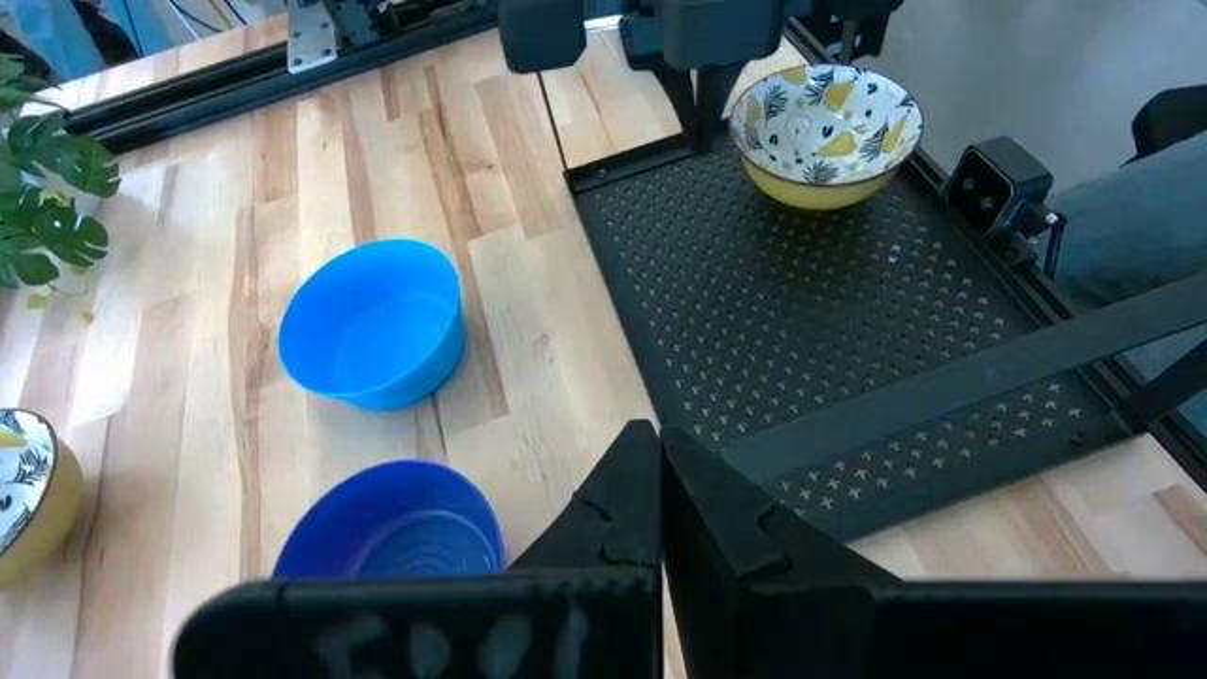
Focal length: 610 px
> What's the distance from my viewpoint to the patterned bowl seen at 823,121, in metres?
0.440 metres
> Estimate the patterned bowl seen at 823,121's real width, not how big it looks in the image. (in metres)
0.121 metres
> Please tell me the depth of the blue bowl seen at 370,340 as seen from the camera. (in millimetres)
423 millimetres
